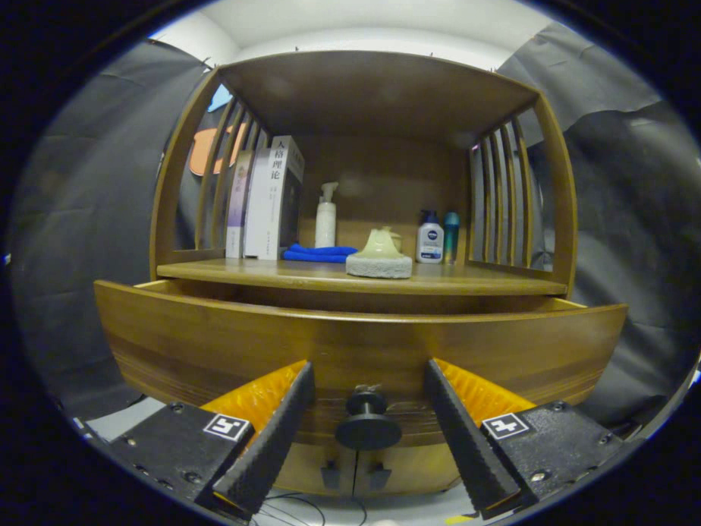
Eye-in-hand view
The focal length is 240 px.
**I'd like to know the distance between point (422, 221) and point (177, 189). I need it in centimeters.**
51.3 centimeters

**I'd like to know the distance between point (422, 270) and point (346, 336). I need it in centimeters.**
26.5 centimeters

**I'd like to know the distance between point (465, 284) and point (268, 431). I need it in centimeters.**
23.3 centimeters

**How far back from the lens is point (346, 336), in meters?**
0.137 meters

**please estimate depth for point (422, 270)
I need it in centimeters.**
37.2 centimeters

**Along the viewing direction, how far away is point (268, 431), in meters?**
0.068 meters

